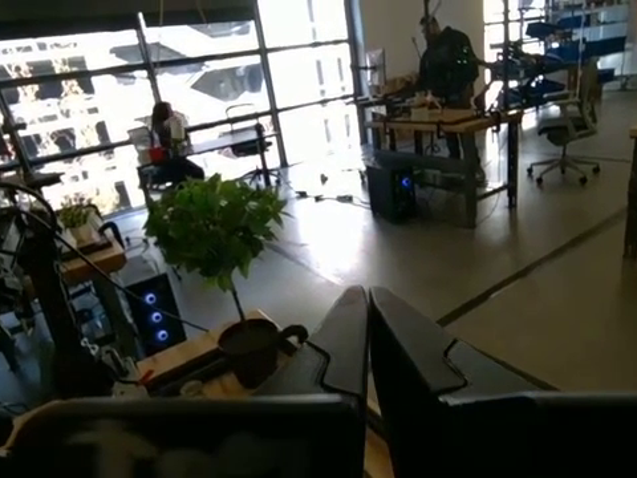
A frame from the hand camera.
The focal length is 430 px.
Question: depth of the point at (599, 21)
Answer: The depth is 4.69 meters.

Question: In this picture, how far from the camera is the point at (581, 270)?
Answer: The depth is 2.58 meters.

Question: distance camera the point at (337, 219)
Answer: Close to 4.05 meters.

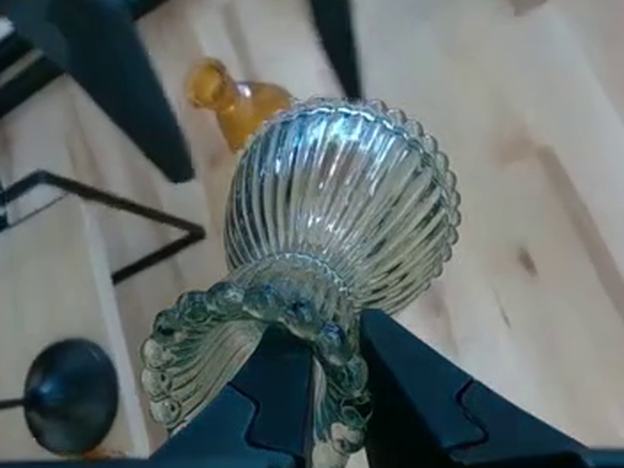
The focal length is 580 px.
Question: depth of the point at (374, 155)
Answer: The depth is 0.13 meters.

Question: In this picture, how far from the camera is the point at (366, 284)?
Answer: The depth is 0.12 meters.

Question: distance camera the point at (2, 289)
Answer: Close to 0.38 meters.

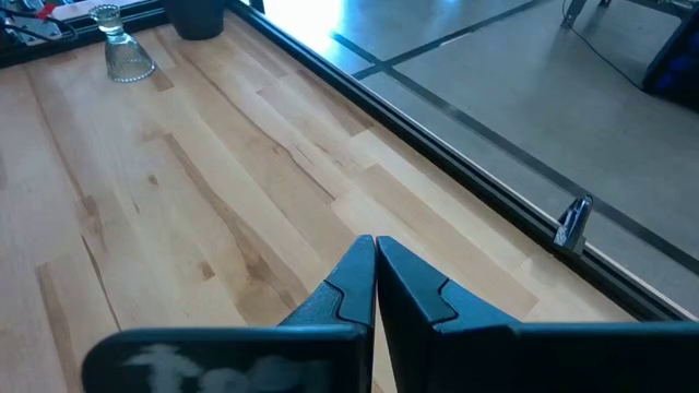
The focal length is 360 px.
Question: depth of the point at (612, 100)
Answer: The depth is 1.96 meters.

Question: In this picture, how far from the camera is the point at (393, 43)?
Answer: The depth is 2.36 meters.

Question: distance camera the point at (225, 298)
Answer: Close to 0.32 meters.

